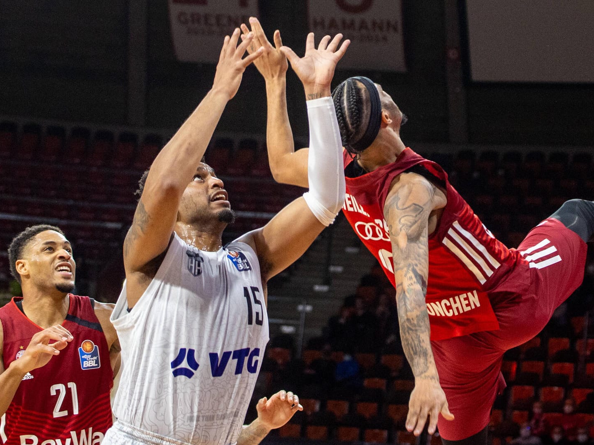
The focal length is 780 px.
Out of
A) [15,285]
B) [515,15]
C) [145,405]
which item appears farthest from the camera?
[515,15]

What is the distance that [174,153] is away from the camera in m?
2.79

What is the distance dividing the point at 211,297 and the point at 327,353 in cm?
825

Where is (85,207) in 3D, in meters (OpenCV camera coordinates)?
(-4.47, -0.32, 16.61)

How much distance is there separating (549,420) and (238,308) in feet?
25.9

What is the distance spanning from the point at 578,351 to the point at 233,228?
7493 millimetres

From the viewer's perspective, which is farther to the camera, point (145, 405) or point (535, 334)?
point (535, 334)

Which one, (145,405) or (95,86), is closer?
(145,405)

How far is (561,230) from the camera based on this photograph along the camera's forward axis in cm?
459

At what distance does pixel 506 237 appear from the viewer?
45.9 ft

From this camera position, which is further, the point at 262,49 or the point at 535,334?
the point at 535,334

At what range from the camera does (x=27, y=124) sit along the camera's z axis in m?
19.3

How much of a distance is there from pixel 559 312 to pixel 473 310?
323 inches

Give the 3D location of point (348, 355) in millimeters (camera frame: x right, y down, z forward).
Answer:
(750, 1931, 11310)

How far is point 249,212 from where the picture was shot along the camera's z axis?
1640cm

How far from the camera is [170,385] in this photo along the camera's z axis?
2.98m

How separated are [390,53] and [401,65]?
0.41m

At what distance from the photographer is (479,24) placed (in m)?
18.0

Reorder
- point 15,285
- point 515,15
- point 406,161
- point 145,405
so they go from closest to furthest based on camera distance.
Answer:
point 145,405 < point 406,161 < point 15,285 < point 515,15

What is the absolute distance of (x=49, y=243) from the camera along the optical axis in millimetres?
4509

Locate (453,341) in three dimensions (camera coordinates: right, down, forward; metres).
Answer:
(0.87, 0.66, 4.29)

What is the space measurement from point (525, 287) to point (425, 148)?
1514cm

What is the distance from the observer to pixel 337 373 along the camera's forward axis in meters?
11.1
